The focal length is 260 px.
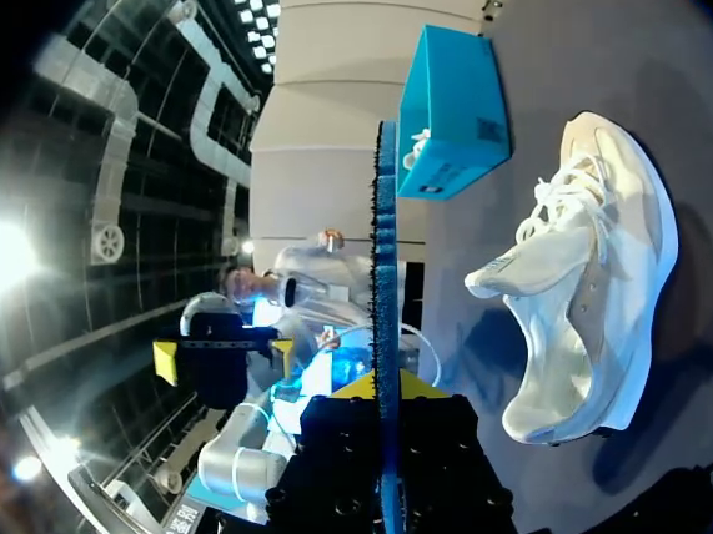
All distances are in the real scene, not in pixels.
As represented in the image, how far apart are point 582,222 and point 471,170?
35.9 centimetres

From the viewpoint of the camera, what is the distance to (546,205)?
0.163 metres

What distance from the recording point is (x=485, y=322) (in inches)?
17.33

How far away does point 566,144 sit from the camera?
156 millimetres

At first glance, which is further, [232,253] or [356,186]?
[232,253]

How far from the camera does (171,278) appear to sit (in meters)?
4.535

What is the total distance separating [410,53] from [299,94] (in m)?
1.014

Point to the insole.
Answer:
(383, 278)

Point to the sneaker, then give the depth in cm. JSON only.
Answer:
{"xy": [586, 295], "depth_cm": 10.6}

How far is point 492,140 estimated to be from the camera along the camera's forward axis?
1.124 ft

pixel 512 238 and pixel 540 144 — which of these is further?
pixel 512 238

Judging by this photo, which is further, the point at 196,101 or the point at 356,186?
the point at 196,101

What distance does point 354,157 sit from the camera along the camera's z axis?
178.0 cm

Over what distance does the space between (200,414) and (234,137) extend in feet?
22.310

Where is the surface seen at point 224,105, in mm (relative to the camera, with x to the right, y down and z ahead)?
(-3255, -3780, 4793)

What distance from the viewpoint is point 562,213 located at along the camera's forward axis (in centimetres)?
14.2

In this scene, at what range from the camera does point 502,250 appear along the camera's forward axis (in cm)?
38.7

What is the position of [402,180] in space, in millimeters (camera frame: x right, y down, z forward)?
(125, -245, 704)

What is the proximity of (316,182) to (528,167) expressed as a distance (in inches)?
66.99
